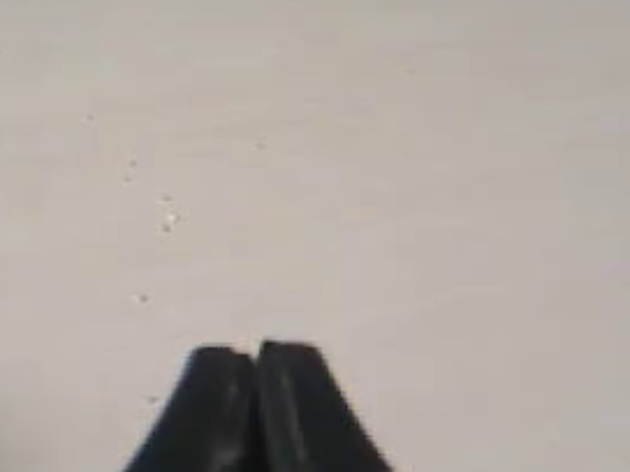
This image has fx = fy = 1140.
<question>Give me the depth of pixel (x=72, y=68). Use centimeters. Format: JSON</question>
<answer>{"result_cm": 58.6}</answer>
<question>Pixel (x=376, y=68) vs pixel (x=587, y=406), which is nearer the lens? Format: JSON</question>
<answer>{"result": "pixel (x=587, y=406)"}</answer>
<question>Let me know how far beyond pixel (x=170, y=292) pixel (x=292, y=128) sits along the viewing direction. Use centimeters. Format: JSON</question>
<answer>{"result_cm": 8.9}</answer>
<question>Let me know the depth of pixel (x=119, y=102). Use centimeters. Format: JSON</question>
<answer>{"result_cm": 55.5}</answer>
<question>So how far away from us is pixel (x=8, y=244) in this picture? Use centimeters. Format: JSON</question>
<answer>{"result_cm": 46.7}</answer>
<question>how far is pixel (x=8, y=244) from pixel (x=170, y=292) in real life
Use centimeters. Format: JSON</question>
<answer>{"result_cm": 7.8}</answer>
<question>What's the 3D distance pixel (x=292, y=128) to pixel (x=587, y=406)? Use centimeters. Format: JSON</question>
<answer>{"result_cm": 20.3}</answer>
